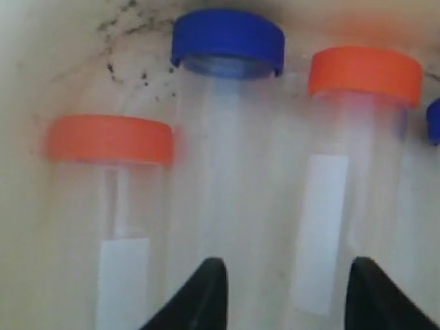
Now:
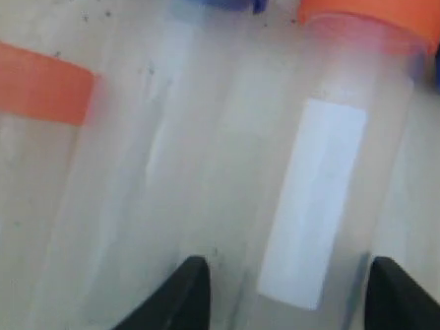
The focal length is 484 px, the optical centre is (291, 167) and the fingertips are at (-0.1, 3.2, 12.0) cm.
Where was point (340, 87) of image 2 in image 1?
[342, 143]
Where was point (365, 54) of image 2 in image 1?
[361, 118]
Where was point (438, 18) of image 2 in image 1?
[416, 88]
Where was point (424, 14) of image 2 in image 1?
[405, 86]
